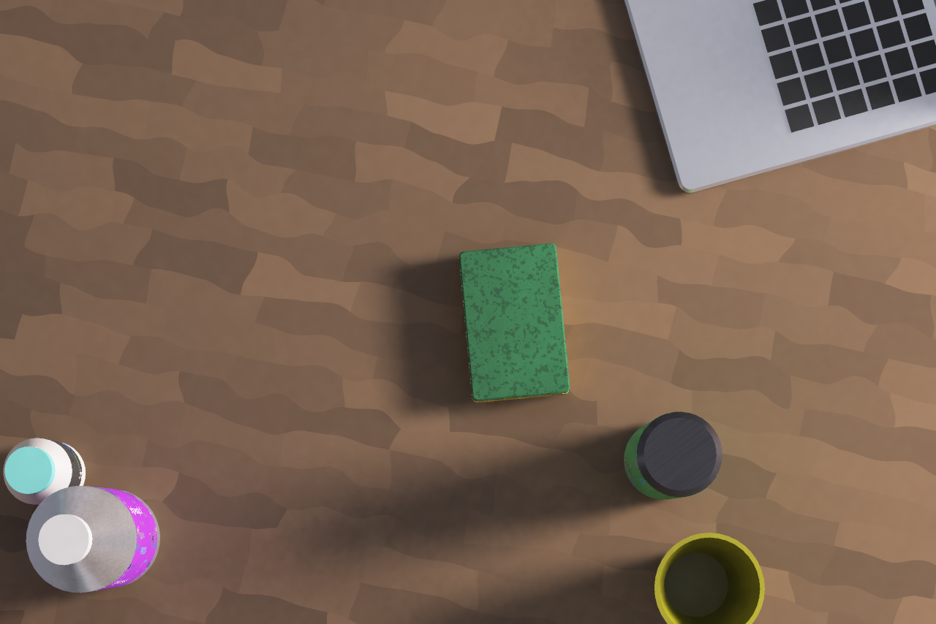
| camera depth of the sponge at pixel 514,323 (feet) | 5.3 |
| distance from camera to the bottle at pixel 92,538 (feet) | 4.8 |
| distance from camera to the can at pixel 673,456 (feet) | 4.9 |
| distance camera to pixel 323,443 (feet) | 5.4 |
